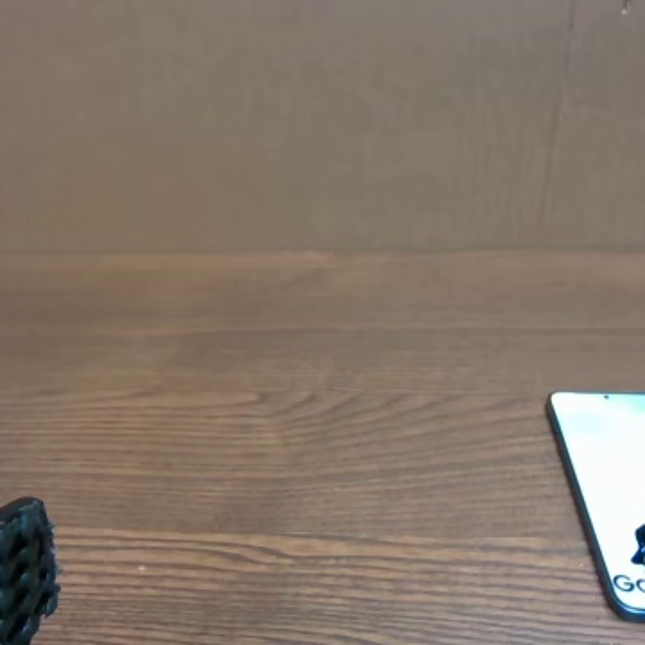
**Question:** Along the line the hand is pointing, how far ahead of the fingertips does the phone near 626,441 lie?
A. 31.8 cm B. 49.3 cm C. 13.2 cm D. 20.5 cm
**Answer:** D

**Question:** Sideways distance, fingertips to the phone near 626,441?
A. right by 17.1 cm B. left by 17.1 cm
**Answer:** A

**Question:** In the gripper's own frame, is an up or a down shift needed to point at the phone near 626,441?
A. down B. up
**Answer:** A

